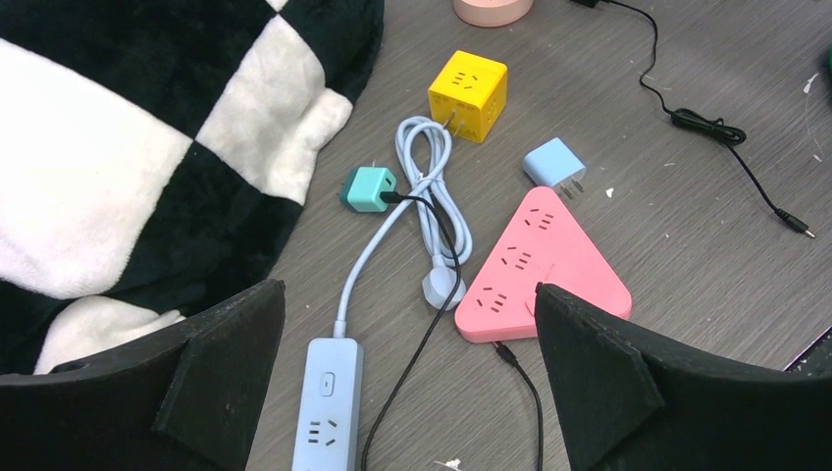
**Question:** If you removed whichever of the teal charger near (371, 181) or the pink power strip is further left in the image, which would remain?
Options: the pink power strip | the teal charger
**Answer:** the pink power strip

**Question:** If the picture were reflected across its vertical centre line, is the teal charger then to the left or right of the pink power strip?
Options: left | right
**Answer:** right

**Question:** Would the yellow cube socket survive a crop that discards everything to the right of the gripper?
Options: yes | no
**Answer:** no

